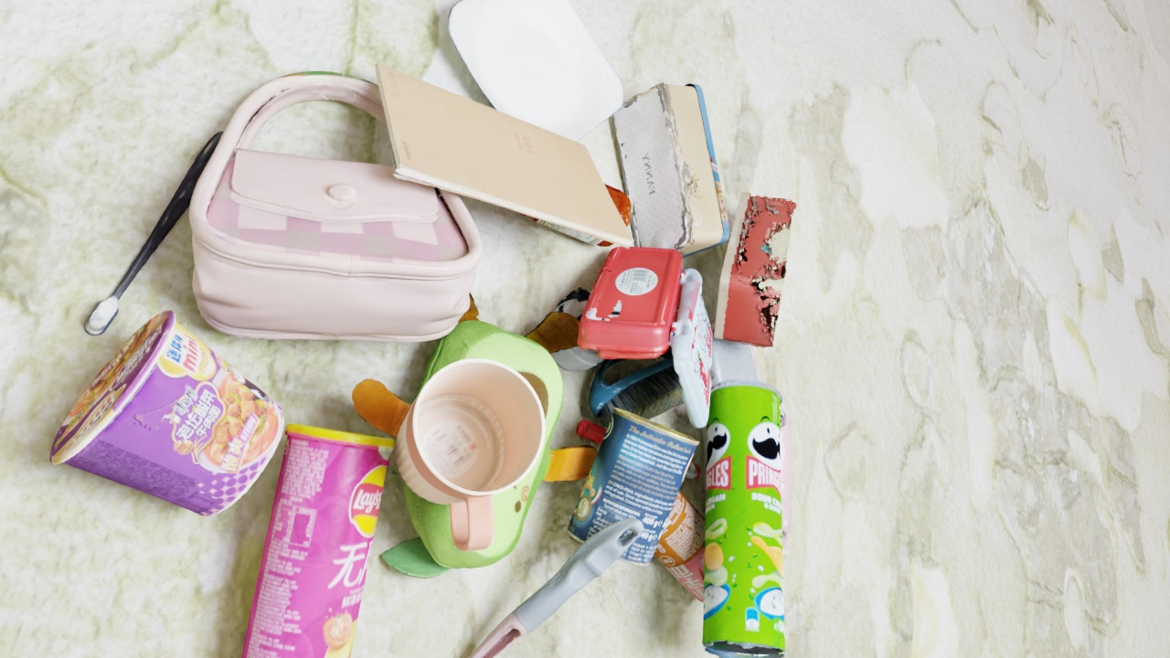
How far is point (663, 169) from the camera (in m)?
0.822
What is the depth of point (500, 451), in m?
0.619
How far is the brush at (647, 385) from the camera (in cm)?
79.8
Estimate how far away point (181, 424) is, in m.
0.480
